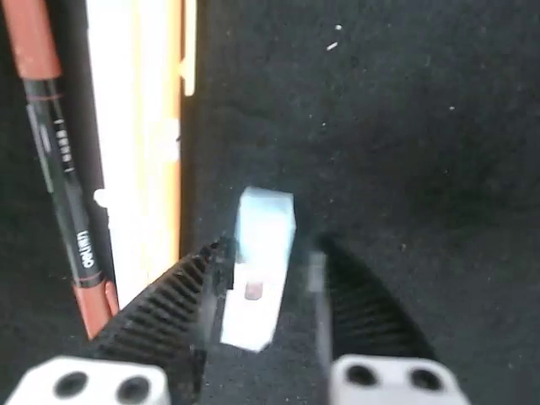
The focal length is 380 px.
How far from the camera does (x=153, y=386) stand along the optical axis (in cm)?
7.3

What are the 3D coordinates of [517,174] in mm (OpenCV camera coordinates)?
(77, -7, 118)

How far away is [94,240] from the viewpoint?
0.135m

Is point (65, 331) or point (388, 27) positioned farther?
point (65, 331)

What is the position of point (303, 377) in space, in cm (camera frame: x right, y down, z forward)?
(1.8, 8.2, 17.5)

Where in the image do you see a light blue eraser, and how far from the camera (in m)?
(260, 257), 0.124 m

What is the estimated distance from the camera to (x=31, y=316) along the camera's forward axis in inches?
6.50

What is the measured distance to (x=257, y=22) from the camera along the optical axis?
3.95 inches

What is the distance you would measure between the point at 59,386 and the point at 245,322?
0.232 feet

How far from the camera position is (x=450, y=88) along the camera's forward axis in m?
0.106

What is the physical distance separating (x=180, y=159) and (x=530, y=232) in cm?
11.8

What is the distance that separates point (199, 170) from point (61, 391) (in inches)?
2.78

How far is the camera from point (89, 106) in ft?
0.375

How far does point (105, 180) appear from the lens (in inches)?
4.67

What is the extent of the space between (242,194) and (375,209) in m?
0.045

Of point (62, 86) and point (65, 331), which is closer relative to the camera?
point (62, 86)

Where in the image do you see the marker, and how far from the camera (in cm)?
[53, 161], 11.7 cm

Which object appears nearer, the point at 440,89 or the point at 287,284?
the point at 440,89

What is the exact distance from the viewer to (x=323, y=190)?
0.125 metres
